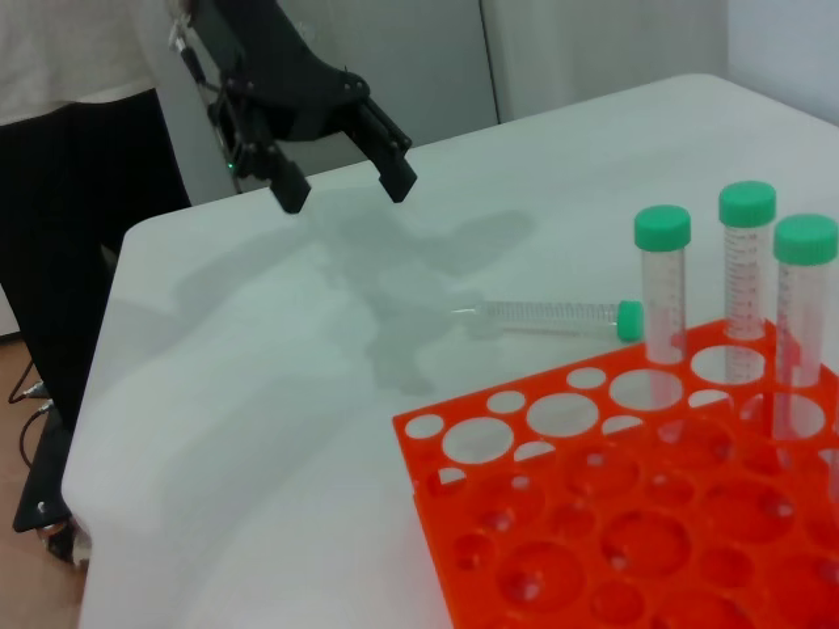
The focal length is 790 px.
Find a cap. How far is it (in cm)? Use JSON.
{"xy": [662, 226], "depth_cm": 30.8}
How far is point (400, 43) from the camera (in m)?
1.993
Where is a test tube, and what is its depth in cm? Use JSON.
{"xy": [747, 202], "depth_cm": 31.4}
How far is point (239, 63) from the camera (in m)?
0.425
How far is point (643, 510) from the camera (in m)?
0.286
